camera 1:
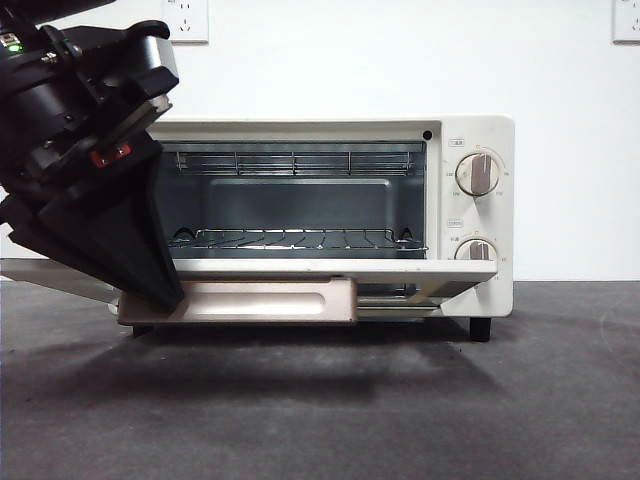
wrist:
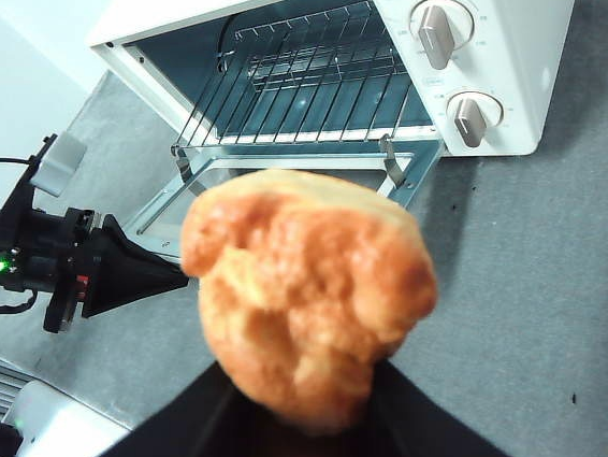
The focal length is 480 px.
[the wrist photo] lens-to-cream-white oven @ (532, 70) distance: 314 millimetres
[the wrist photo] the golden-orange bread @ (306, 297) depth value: 82 millimetres
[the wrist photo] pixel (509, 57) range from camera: 285 millimetres
